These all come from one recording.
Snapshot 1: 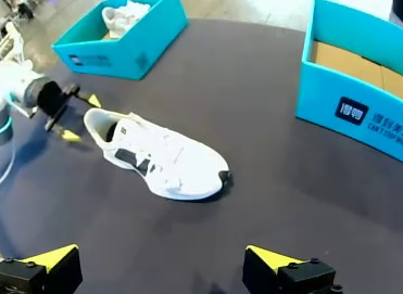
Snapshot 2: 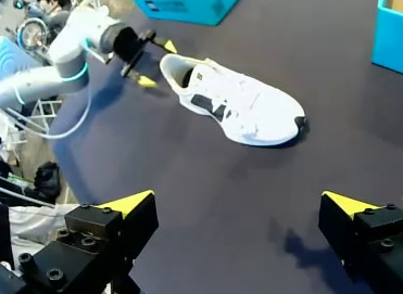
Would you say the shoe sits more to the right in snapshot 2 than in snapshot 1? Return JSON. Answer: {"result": "yes"}
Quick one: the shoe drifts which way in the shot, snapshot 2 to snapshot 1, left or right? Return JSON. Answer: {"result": "left"}
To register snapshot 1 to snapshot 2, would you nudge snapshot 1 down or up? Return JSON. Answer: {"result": "up"}
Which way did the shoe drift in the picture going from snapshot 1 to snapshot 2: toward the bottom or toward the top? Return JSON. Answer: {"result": "toward the top"}
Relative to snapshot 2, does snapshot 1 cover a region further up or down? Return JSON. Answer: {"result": "up"}
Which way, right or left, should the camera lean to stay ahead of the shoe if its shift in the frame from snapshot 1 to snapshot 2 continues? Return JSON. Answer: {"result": "right"}
